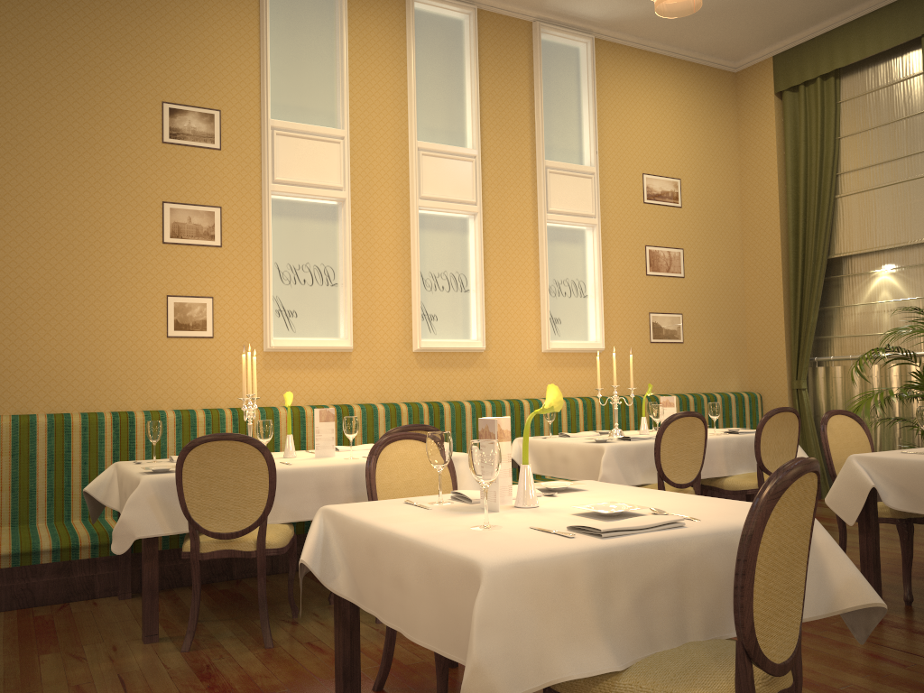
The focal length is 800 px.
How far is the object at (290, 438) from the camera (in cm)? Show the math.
Opposite edges: (289, 391), (288, 462)
True span ≈ 39.8 cm
Span in the image = sqrt((289 - 288)^2 + (462 - 391)^2) = 71 px
Depth = focal length * true span / span in the image = 800 * 39.8 / 71 = 448.5 cm
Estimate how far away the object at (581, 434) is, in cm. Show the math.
Opposite edges: (558, 435), (600, 433)
True span ≈ 30.8 cm
Span in the image = sqrt((600 - 558)^2 + (435 - 433)^2) = 42 px
Depth = focal length * true span / span in the image = 800 * 30.8 / 42 = 586.7 cm
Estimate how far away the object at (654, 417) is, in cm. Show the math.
Opposite edges: (655, 400), (655, 430)
True span ≈ 23.3 cm
Span in the image = 430 - 400 = 30 px
Depth = focal length * true span / span in the image = 800 * 23.3 / 30 = 621.3 cm
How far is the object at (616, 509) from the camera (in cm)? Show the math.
Opposite edges: (575, 508), (649, 508)
True span ≈ 21.0 cm
Span in the image = 649 - 575 = 74 px
Depth = focal length * true span / span in the image = 800 * 21.0 / 74 = 227.0 cm
